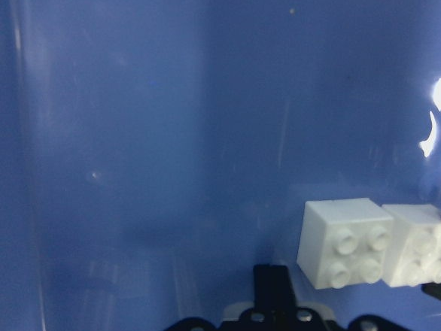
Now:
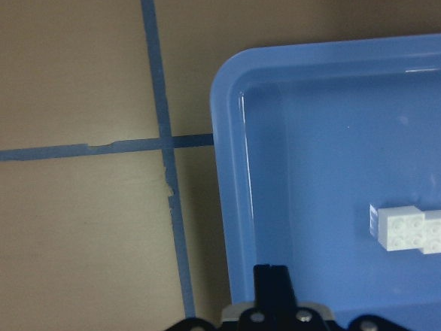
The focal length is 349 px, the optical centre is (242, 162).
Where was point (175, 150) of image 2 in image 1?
out of view
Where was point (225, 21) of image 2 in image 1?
out of view
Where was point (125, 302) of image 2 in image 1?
out of view
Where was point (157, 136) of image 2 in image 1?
out of view
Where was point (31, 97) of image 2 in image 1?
out of view
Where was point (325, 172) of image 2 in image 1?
[228, 111]
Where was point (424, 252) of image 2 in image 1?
[388, 285]
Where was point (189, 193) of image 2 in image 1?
out of view
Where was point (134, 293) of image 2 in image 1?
out of view
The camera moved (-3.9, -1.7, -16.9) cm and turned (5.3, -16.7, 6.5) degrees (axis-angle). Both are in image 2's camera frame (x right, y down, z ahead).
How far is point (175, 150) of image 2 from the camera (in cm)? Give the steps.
Same point in image 1: out of view, so can't triangulate
Depth ≈ 29.1 cm
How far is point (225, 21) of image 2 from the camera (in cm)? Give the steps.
Same point in image 1: out of view, so can't triangulate
Depth ≈ 26.9 cm
